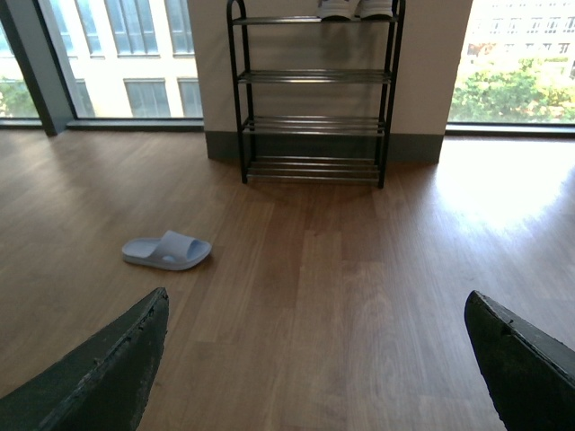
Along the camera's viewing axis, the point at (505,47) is 4.8 ft out.
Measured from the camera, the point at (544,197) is 4.1 ft away.
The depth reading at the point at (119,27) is 5.3 ft.
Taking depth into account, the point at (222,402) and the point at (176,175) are 3.1 ft apart.
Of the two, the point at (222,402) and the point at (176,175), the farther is the point at (176,175).
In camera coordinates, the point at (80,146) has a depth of 5.4 ft.
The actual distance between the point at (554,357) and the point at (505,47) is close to 5.9 ft.
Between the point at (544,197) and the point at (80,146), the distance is 6.3 ft.
